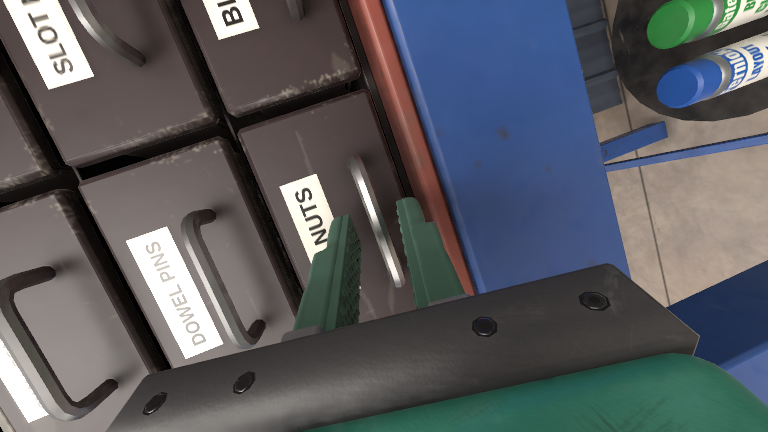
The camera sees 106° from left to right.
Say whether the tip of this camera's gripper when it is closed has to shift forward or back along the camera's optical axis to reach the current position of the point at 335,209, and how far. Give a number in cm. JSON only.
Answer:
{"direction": "forward", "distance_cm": 2.0}

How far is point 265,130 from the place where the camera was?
0.533ft

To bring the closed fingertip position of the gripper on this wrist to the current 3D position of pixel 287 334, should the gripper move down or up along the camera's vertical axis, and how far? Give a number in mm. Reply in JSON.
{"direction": "down", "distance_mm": 30}

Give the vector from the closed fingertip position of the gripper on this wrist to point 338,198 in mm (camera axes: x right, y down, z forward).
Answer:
(-24, -14, 20)

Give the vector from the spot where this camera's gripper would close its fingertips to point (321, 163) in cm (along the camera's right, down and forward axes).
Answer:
(-3.3, -3.4, 1.6)

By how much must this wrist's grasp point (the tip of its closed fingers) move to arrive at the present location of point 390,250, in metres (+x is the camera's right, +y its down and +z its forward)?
(0.006, 0.014, -0.003)

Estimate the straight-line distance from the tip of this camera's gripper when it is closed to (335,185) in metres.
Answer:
0.038

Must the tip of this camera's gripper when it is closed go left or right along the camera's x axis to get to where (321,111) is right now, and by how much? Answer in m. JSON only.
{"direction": "left", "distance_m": 0.032}

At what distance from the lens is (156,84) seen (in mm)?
152

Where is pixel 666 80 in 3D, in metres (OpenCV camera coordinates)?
(0.432, -0.207, 0.445)

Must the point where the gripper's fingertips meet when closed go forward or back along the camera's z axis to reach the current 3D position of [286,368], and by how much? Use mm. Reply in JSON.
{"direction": "back", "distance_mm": 92}

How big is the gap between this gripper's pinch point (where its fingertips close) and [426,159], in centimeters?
4.6

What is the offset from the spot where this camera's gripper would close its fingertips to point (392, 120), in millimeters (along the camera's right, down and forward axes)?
(8, -61, 23)

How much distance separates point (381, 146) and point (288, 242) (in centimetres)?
7.9

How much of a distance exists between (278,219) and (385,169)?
0.227 ft

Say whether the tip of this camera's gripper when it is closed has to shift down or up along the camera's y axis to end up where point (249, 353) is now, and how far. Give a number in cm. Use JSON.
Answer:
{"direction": "down", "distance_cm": 2.8}

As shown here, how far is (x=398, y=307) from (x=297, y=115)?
13.0 centimetres

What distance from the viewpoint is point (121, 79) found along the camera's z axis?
0.150 m

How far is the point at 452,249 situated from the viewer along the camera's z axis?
0.562 feet

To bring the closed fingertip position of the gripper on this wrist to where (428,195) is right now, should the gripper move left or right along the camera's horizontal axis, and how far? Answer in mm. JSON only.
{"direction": "right", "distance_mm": 29}
